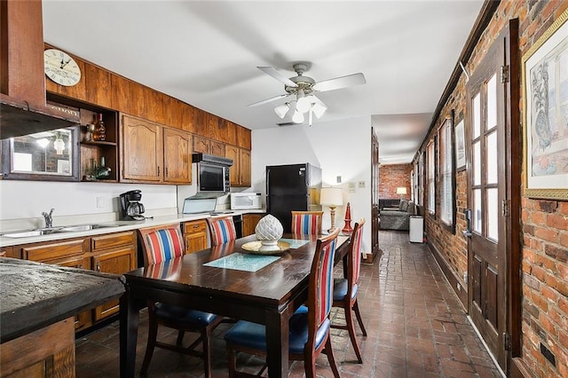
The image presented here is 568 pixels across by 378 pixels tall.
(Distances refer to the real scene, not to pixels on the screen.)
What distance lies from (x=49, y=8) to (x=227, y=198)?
12.5ft

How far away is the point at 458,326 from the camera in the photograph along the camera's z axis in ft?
8.33

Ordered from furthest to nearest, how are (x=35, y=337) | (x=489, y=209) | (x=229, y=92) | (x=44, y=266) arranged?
(x=229, y=92), (x=489, y=209), (x=44, y=266), (x=35, y=337)

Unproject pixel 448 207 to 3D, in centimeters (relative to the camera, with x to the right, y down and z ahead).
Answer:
(229, 25, 396)

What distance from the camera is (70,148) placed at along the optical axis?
288 centimetres

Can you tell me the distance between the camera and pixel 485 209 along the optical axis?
219 cm

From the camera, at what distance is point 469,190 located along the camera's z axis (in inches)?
101

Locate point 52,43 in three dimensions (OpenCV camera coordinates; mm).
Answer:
(-1986, -1247, 2445)

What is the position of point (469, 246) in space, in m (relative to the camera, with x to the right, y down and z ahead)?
(1.71, 0.53, 2.62)

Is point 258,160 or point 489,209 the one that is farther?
point 258,160

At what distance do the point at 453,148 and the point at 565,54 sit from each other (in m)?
2.39

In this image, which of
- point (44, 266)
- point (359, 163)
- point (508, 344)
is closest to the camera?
point (44, 266)

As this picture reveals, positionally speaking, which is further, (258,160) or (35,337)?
(258,160)

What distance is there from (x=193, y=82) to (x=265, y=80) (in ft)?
2.76

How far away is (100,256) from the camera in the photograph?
8.35 feet

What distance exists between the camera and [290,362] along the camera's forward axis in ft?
6.54

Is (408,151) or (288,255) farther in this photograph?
(408,151)

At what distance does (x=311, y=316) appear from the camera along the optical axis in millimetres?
1460

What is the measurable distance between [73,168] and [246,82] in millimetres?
2037

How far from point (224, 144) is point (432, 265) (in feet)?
13.1

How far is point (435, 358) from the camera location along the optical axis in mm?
2066

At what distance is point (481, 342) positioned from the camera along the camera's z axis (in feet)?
7.37

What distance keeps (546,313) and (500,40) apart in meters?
1.60
